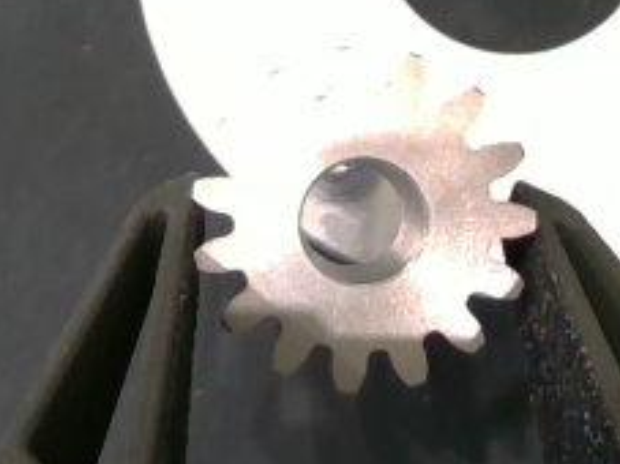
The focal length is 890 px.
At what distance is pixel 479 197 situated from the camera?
10.5 centimetres

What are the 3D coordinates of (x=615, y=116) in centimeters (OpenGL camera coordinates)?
(5.7, 2.2, -16.8)

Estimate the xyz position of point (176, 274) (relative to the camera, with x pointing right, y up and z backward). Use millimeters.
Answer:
(-15, -5, -100)

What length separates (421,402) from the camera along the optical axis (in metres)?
0.173

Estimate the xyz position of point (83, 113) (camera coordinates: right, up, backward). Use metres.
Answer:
(-0.045, 0.024, -0.175)

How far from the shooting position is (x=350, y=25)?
171mm

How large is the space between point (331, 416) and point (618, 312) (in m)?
0.084

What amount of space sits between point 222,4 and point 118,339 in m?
0.094

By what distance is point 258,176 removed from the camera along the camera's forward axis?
0.102 m

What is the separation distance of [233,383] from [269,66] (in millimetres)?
62

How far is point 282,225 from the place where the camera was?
0.336 ft

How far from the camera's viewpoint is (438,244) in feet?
0.341

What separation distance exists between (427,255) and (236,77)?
0.080m

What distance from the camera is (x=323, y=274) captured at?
0.103m

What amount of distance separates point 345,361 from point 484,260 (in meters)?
0.020

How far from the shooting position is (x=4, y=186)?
0.174 metres

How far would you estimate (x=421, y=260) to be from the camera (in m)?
0.104

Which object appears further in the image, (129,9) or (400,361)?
(129,9)
